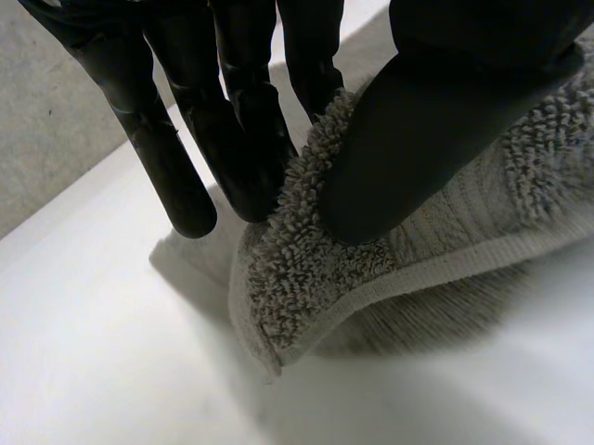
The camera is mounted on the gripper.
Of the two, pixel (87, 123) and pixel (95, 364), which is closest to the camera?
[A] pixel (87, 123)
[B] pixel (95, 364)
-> B
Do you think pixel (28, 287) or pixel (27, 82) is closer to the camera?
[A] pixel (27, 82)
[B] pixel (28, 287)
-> B
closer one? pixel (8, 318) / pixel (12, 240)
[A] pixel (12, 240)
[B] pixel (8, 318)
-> B
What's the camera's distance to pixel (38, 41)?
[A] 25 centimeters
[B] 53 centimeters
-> B
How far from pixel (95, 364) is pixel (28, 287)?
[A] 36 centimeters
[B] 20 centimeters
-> B
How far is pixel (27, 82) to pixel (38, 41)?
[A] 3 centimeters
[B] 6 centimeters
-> B
